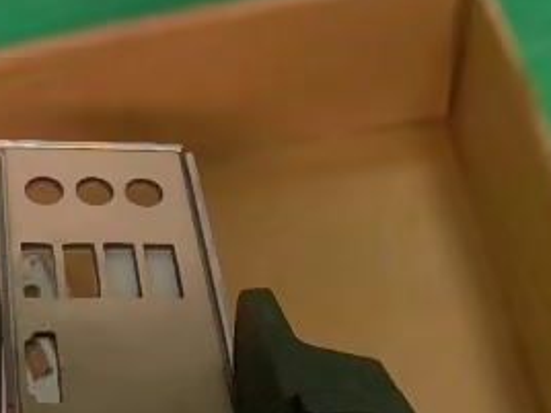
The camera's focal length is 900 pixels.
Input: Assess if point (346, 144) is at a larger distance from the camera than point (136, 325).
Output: yes
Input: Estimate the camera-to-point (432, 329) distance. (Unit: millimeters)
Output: 248mm
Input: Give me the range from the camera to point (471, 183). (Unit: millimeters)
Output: 271mm
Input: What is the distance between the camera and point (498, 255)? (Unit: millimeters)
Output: 253mm
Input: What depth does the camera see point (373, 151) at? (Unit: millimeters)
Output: 285mm
